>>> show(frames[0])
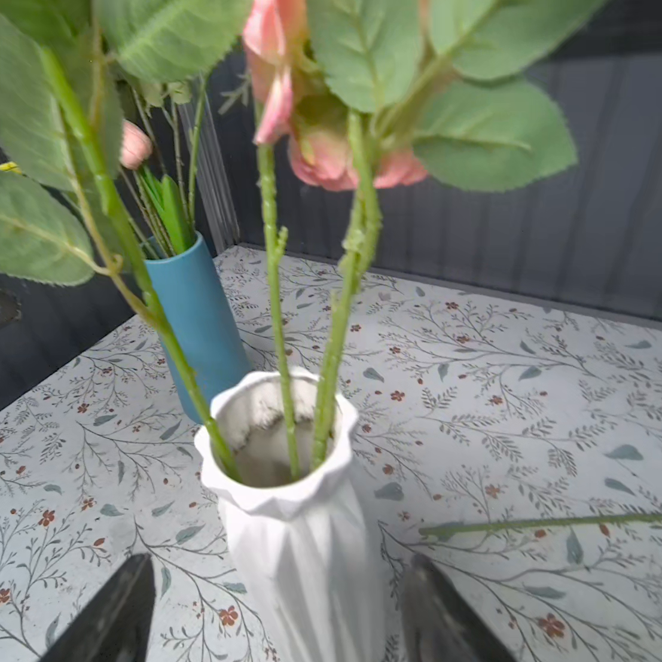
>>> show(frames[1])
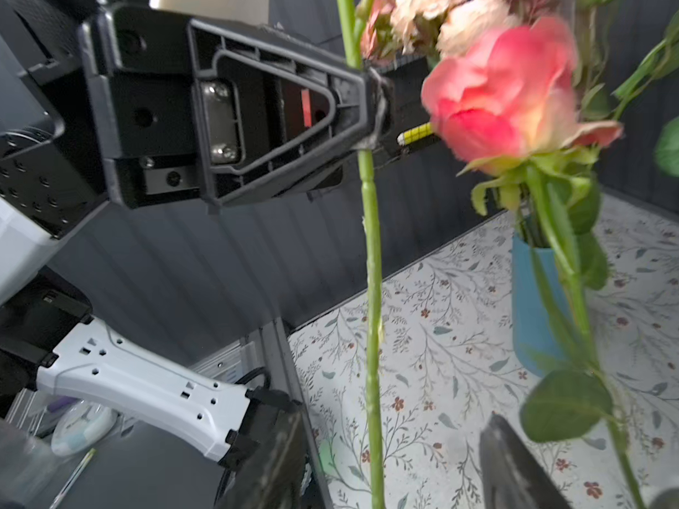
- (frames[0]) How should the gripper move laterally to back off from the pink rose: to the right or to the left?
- Right.
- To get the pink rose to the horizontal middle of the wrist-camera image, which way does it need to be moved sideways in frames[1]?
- Left.
